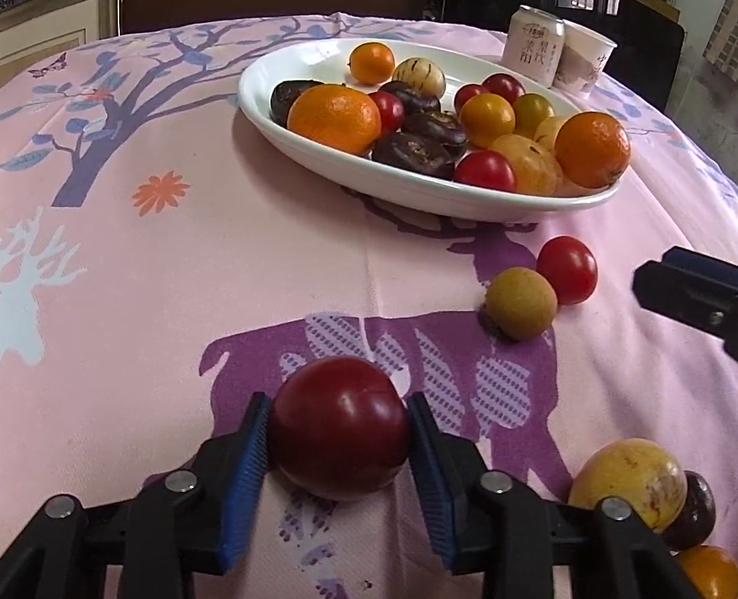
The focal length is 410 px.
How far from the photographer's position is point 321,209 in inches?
7.76

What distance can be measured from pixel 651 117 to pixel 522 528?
54.4cm

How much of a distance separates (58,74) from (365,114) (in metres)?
0.418

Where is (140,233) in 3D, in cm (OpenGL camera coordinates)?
(-10.8, 3.2, -17.3)

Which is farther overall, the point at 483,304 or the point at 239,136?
the point at 239,136

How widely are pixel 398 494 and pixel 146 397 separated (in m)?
0.090

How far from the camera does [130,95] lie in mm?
272

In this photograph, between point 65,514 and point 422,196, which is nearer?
point 65,514

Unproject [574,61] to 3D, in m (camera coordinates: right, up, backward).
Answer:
(0.242, 0.271, -0.374)

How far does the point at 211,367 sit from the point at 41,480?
0.251 feet

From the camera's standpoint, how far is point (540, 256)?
175 millimetres

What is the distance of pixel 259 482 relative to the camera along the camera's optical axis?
0.331ft

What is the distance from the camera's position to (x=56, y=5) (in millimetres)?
623

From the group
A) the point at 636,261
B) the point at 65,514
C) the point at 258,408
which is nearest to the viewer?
the point at 65,514

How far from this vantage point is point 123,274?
15.7 centimetres

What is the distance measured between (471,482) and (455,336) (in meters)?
0.084

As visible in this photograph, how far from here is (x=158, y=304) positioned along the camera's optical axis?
150 millimetres

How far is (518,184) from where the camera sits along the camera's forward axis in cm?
19.3

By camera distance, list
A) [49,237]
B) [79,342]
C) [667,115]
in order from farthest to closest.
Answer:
[667,115] → [49,237] → [79,342]

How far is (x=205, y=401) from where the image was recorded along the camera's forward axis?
0.128 metres

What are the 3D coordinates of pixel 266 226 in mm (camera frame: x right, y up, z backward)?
(-47, 34, -185)

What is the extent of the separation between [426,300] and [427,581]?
0.107 metres

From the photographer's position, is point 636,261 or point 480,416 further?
point 636,261
